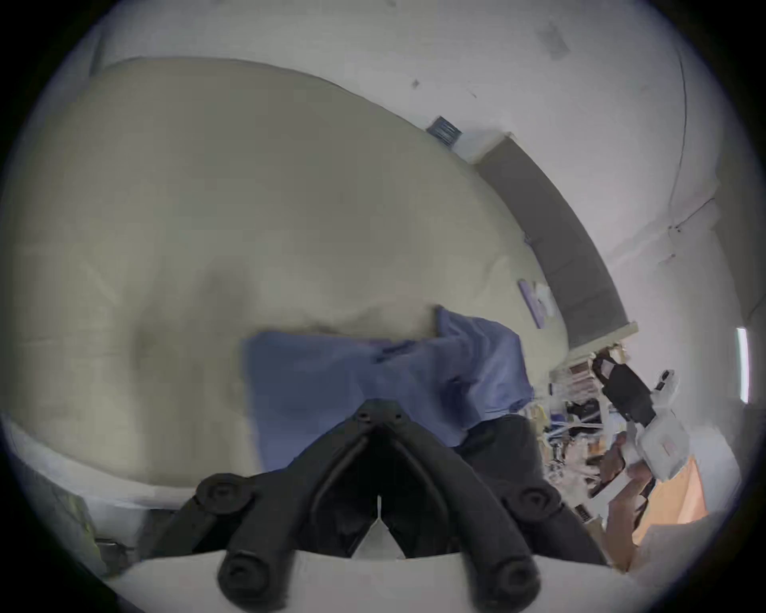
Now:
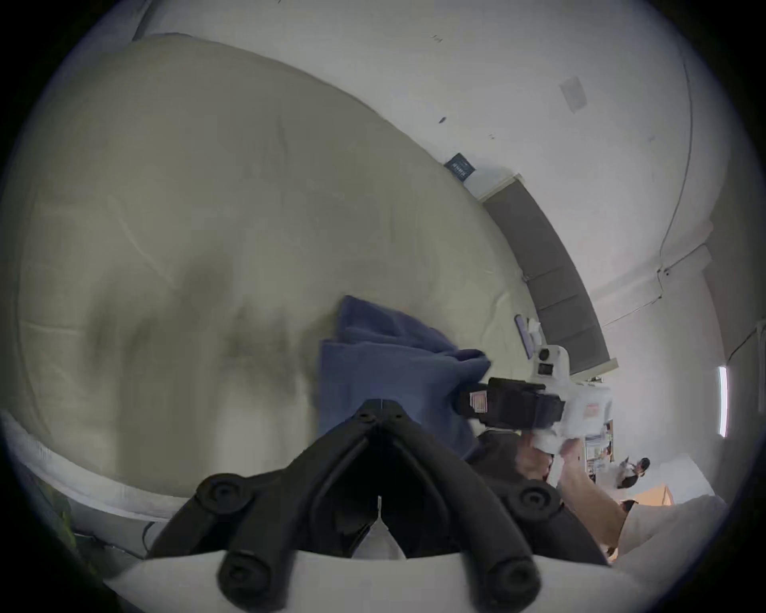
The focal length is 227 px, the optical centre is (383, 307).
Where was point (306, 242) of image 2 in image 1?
[224, 224]
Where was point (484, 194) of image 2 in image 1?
[475, 155]
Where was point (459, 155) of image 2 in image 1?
[440, 118]
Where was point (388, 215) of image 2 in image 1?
[336, 182]
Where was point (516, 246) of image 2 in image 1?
[516, 207]
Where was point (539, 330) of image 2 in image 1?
[548, 295]
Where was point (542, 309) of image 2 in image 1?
[551, 273]
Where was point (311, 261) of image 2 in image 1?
[226, 242]
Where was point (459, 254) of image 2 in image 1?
[437, 216]
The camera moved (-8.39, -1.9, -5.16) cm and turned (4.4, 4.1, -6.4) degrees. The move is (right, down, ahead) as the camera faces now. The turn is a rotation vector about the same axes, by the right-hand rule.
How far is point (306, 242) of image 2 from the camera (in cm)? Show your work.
Same point in image 1: (224, 224)
Lens distortion: too large to triangulate
Depth ≈ 23.2 cm
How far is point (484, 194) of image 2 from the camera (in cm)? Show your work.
Same point in image 1: (475, 155)
Lens distortion: too large to triangulate
Depth ≈ 126.6 cm
